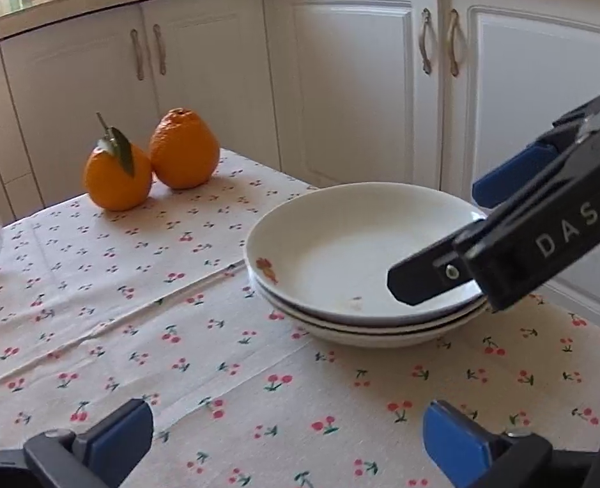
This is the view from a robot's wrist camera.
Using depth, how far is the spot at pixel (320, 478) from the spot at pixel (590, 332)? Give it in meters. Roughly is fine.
0.21

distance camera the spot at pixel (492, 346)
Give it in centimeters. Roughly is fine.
29

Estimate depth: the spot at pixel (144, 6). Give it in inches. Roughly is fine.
43

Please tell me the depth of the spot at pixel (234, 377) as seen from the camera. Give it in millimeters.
283

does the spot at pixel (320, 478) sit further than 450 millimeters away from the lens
no

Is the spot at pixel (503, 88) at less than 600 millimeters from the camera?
no

